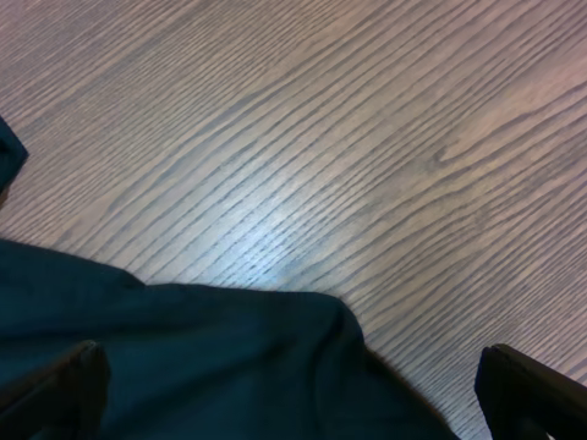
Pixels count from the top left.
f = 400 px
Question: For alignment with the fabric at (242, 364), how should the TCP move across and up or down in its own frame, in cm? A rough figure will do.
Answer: left by 3 centimeters and down by 13 centimeters

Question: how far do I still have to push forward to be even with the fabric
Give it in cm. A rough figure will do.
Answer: roughly 13 centimeters

